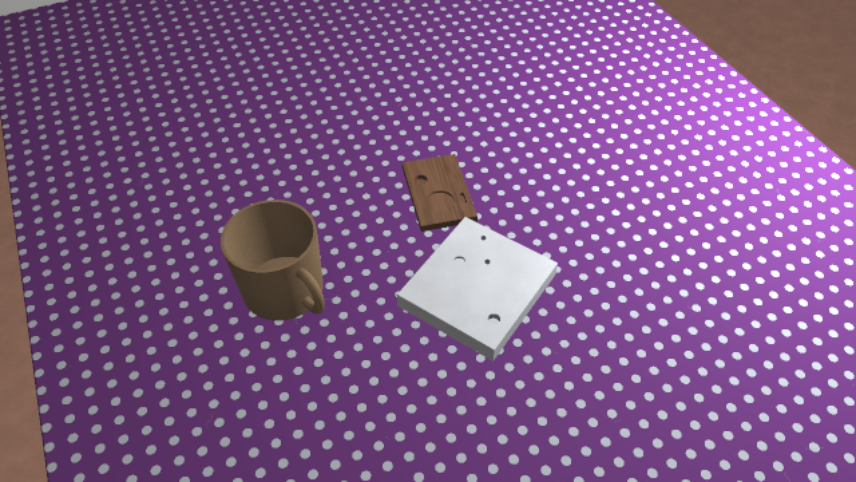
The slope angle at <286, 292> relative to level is 87 degrees.
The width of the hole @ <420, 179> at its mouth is 1.6 centimetres.
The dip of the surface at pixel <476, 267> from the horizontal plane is 0 degrees.
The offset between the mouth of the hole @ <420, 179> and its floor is 0.7 centimetres.
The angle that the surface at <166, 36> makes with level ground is 0 degrees.
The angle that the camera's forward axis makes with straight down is 40 degrees.
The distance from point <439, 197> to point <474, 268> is 12.0 centimetres.
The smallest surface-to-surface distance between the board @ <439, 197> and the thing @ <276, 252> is 12.1 centimetres.
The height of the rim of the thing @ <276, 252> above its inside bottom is 8.4 centimetres.
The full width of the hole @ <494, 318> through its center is 1.3 centimetres.
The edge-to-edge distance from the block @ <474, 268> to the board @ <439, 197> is 0.7 centimetres.
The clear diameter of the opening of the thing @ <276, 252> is 8.6 centimetres.
